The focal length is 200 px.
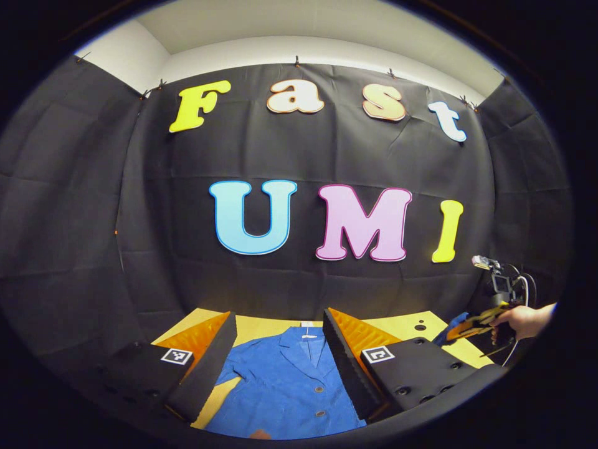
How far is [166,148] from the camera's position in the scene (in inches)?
28.92

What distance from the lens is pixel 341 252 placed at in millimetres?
743

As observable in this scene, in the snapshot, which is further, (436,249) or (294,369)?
(436,249)

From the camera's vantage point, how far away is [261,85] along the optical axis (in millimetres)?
736

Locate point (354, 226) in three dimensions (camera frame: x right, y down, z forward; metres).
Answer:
(0.210, 0.006, 0.729)

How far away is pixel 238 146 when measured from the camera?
745 millimetres

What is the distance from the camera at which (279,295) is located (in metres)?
0.785

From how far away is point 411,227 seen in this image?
2.299 feet

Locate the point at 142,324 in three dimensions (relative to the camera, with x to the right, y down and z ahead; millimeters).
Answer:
(-840, 629, 702)

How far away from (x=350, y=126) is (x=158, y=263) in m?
1.111

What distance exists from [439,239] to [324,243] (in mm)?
506

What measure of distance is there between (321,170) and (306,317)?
69.9 cm

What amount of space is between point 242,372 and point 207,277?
50.7 centimetres

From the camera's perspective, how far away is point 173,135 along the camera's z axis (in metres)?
0.733

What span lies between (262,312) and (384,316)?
55.6 centimetres

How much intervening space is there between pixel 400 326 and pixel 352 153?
2.686ft

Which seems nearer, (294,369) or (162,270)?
(294,369)

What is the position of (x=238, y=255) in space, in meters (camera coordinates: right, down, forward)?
(-0.244, 0.142, 0.768)

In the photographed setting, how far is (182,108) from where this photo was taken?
2.388 ft

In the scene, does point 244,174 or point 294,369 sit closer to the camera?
point 294,369

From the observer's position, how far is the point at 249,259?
770mm
